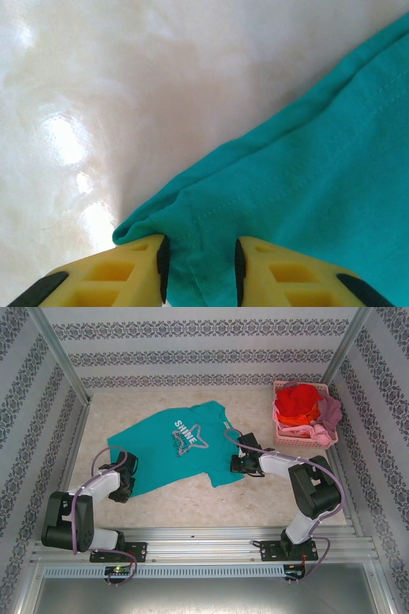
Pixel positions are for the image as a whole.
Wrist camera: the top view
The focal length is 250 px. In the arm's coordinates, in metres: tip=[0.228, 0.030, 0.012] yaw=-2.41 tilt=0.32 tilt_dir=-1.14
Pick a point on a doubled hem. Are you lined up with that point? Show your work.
Doubled hem: at (211, 214)
Where the gripper would land: (202, 247)
Gap right in the image: about 0.003 m
Gap up in the image: about 0.015 m
Image right, in the arm's axes = (cos(yaw), sin(yaw)) = (cos(-2.41), sin(-2.41)) = (-0.744, -0.668)
Image up, in the arm's axes = (-sin(yaw), cos(yaw)) = (0.668, -0.744)
Move = gap right * image right + gap up * image up = 0.003 * (-0.744, -0.668) + 0.015 * (0.668, -0.744) = (0.008, -0.013) m
Target = tip + move = (0.228, 0.030) + (0.008, -0.013) = (0.236, 0.017) m
Length of the move = sqrt(0.008^2 + (-0.013)^2) = 0.015 m
Lined up (within 0.02 m)? 0.015 < 0.02, so yes
